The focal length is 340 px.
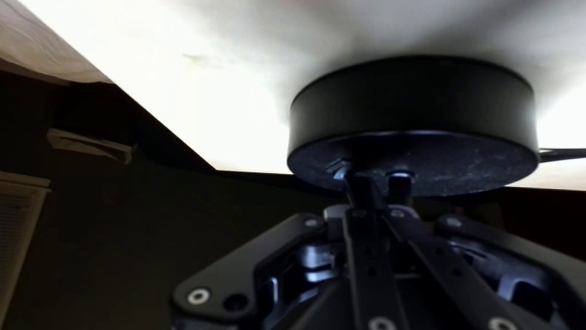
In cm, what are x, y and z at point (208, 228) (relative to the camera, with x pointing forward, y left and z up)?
(221.0, 57.1, -40.5)

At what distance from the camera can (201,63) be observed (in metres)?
0.140

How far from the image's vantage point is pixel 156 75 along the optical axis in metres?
0.154

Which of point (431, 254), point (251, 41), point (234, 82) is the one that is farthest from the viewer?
point (234, 82)

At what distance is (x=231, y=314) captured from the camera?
0.085 m

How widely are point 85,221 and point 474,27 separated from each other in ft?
7.707

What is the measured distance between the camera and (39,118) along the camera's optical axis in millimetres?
2031

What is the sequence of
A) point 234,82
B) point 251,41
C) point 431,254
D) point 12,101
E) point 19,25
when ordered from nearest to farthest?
point 431,254
point 251,41
point 234,82
point 19,25
point 12,101

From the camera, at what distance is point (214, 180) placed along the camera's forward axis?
7.545 feet

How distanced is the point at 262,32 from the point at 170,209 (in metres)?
2.230

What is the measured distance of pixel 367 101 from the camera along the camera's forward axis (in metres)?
0.129

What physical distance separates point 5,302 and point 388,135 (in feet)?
7.917

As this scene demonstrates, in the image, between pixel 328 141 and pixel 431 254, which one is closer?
pixel 431 254

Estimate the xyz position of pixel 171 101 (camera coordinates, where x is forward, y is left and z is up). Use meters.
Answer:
(0.181, 0.067, 0.035)

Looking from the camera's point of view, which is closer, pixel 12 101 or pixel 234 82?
pixel 234 82

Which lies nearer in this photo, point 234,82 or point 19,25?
point 234,82

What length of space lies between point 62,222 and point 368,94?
2.344 m

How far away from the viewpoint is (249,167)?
30.4 centimetres

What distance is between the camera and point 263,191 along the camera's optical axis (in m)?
2.383

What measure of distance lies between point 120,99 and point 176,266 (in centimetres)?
106.2

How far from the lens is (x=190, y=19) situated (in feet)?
0.373

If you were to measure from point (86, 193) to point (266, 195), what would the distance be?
1118 millimetres

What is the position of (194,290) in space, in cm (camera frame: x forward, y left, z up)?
(8.5, 2.6, -3.2)
